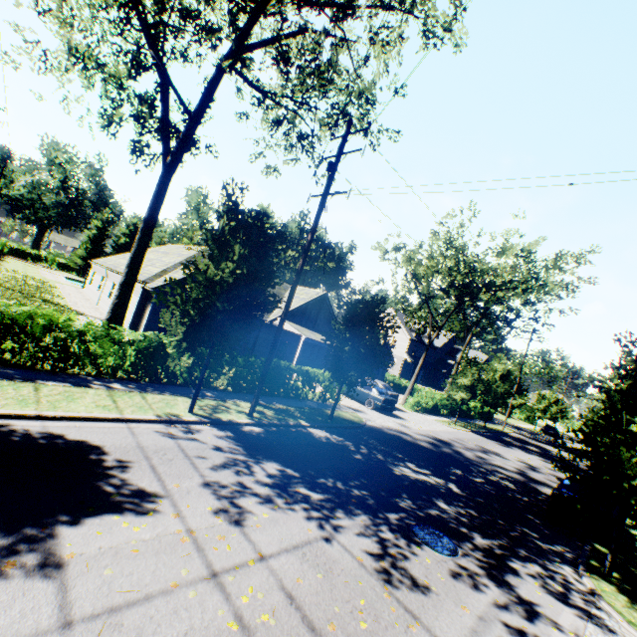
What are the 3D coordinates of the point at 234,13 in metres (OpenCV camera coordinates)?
(-3.37, -12.23, 12.77)

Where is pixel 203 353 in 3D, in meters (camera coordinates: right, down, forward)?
(-4.77, 1.47, 13.22)

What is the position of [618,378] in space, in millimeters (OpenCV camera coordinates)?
(9010, 1808, 9562)

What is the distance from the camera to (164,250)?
103 feet

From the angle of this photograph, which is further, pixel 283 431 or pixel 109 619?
pixel 283 431

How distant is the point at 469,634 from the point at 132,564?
17.6 ft

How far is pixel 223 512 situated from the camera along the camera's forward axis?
6180mm

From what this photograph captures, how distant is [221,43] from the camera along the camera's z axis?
14.7 metres

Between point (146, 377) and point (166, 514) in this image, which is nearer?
point (166, 514)

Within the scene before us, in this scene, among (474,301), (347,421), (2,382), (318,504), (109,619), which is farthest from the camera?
(474,301)

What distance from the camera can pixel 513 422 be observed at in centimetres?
5281

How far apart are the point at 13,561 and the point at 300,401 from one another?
1342 centimetres

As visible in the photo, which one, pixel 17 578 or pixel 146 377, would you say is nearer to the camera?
pixel 17 578

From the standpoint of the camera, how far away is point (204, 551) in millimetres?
5066

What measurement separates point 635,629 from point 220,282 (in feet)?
41.0

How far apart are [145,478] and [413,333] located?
52.3 m

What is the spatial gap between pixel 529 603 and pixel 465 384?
73.5 ft

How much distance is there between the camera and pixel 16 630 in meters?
3.26

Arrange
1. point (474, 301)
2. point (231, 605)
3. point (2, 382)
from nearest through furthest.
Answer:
point (231, 605) < point (2, 382) < point (474, 301)

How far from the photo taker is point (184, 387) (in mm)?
12766

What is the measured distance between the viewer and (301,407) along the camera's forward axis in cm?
1577

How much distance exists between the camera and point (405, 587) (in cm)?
576

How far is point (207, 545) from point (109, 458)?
307 centimetres
